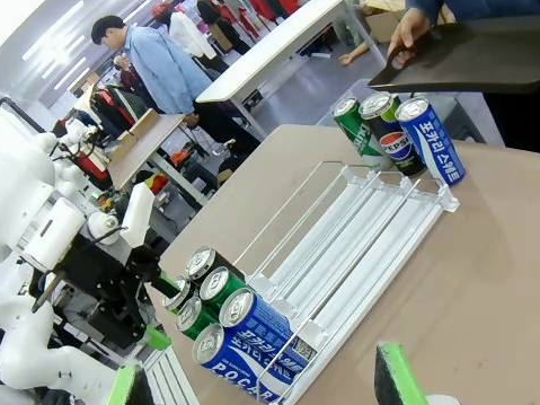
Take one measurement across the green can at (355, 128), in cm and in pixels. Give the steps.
Physical span: about 13.5 cm
Endpoints: (340, 100), (378, 169)
Span in pixels = sqrt((378 - 340)^2 + (169 - 100)^2) = 79 px
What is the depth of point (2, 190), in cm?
35.8
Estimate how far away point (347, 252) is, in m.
0.614
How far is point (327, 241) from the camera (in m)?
0.658
